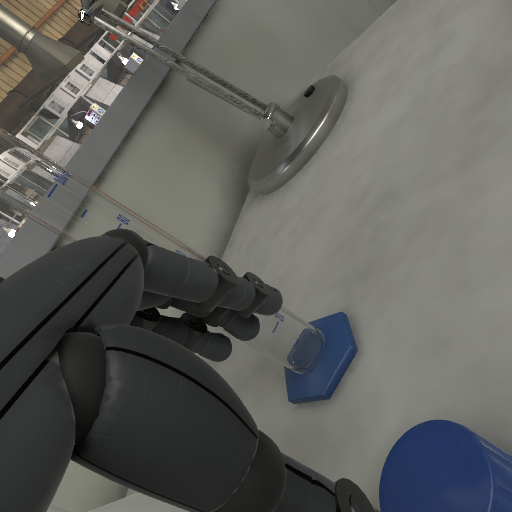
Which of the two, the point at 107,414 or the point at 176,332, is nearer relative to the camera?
the point at 107,414

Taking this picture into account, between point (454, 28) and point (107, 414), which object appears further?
point (454, 28)

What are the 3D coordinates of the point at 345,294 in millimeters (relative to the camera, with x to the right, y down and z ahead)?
(61, 26, 319)

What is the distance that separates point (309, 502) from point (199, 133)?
0.596 meters

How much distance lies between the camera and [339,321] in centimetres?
29.6

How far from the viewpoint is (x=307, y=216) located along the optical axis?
0.441m

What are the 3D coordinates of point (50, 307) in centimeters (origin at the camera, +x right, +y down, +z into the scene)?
(-3.5, 0.9, 8.0)

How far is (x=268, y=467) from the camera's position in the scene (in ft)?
0.296

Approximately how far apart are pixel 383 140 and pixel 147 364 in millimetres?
363

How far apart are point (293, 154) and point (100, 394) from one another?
46.9 centimetres

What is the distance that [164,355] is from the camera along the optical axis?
0.268ft

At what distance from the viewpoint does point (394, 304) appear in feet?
0.896

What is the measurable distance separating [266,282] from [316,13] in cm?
70.5

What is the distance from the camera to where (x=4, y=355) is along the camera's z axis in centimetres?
6.7

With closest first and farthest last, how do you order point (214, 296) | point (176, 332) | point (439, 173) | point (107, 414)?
point (107, 414) < point (214, 296) < point (176, 332) < point (439, 173)

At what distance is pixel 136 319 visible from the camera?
0.158 metres

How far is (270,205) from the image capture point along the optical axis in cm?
54.2

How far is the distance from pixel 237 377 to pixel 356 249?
14.1cm

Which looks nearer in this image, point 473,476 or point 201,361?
point 201,361

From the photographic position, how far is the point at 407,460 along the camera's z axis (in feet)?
0.583

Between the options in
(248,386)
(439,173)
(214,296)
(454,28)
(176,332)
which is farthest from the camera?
(454,28)

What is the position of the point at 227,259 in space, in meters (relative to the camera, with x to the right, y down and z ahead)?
(-0.034, 0.004, 0.561)

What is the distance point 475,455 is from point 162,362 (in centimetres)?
12.7
